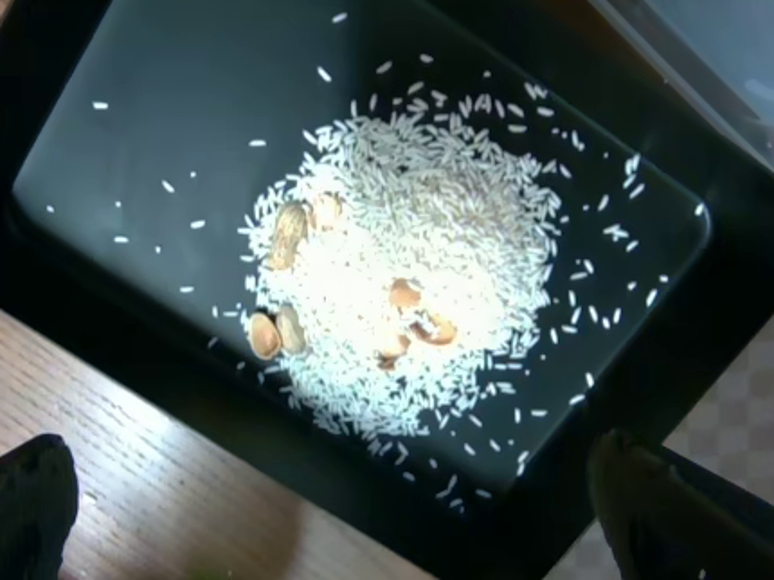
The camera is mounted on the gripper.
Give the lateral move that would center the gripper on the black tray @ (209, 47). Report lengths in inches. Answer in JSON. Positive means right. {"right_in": -1.8}
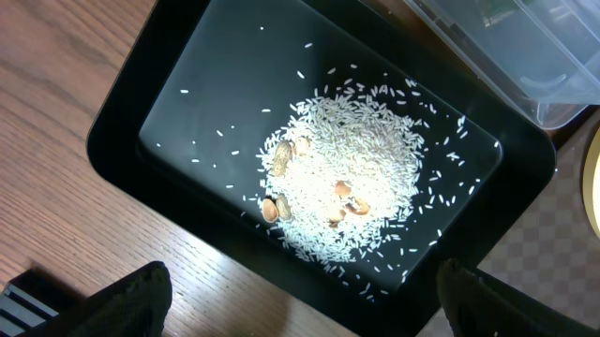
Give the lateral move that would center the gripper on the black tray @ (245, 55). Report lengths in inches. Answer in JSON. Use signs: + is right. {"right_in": -1.6}
